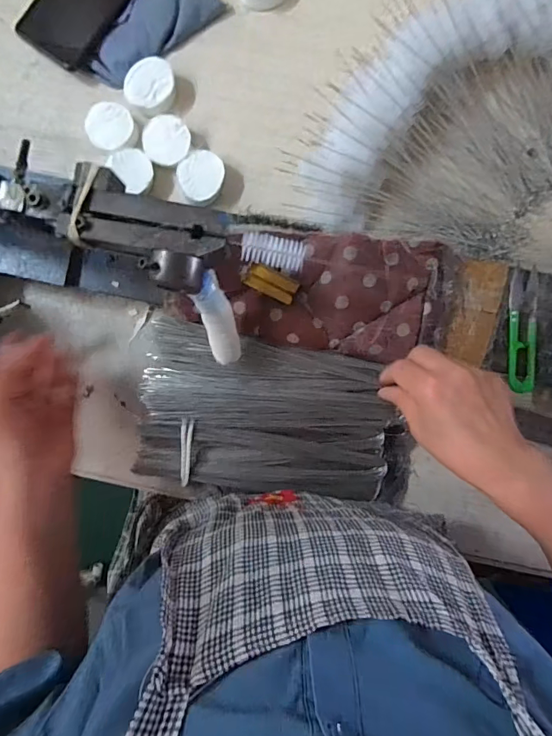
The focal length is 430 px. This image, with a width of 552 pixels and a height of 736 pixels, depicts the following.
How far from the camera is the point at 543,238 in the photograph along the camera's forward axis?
17.39 inches

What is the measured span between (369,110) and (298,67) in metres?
0.110

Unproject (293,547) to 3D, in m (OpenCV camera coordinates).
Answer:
(0.011, 0.116, 0.277)

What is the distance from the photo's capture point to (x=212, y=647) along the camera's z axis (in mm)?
220

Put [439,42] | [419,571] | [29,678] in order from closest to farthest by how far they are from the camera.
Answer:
[419,571], [29,678], [439,42]

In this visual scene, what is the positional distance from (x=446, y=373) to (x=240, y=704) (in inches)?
9.44

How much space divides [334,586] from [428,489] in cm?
23.8

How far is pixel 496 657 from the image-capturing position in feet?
0.749

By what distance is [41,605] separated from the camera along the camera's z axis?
33.7 cm

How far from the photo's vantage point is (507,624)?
0.851ft

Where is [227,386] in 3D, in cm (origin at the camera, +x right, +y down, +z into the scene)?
(-4.8, 1.9, 42.4)

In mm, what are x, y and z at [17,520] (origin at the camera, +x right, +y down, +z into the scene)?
(-198, 117, 328)

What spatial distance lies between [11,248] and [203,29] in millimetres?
300

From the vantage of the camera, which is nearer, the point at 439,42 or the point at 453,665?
the point at 453,665

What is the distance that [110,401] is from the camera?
1.496 ft

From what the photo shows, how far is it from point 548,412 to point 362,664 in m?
0.334

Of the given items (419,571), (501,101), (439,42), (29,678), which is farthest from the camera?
(501,101)

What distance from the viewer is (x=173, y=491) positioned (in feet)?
1.488

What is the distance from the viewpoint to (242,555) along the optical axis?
0.876 feet

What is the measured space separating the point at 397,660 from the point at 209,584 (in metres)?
0.110

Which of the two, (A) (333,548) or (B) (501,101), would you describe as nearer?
(A) (333,548)

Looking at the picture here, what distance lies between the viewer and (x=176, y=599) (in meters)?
0.241

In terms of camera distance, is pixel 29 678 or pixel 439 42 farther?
pixel 439 42
